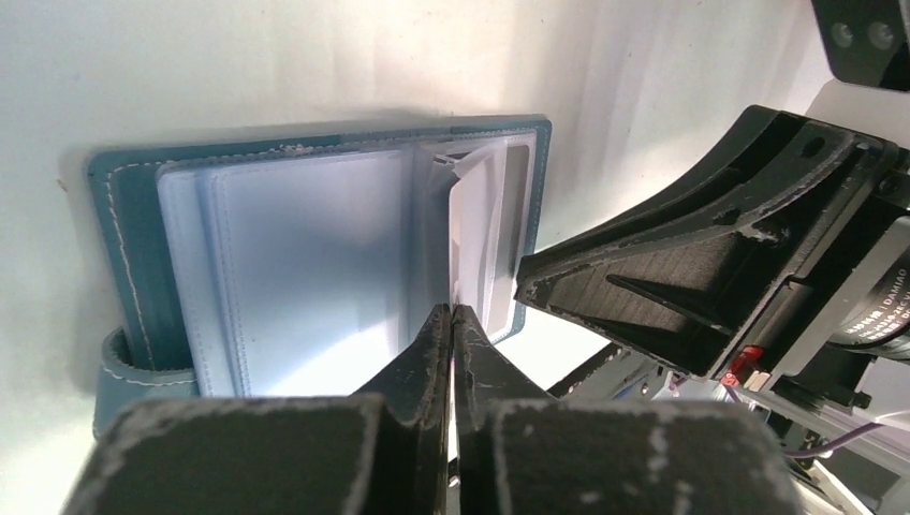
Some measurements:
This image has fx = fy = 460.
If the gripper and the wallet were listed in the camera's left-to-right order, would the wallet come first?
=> Yes.
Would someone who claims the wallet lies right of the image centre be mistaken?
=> Yes.
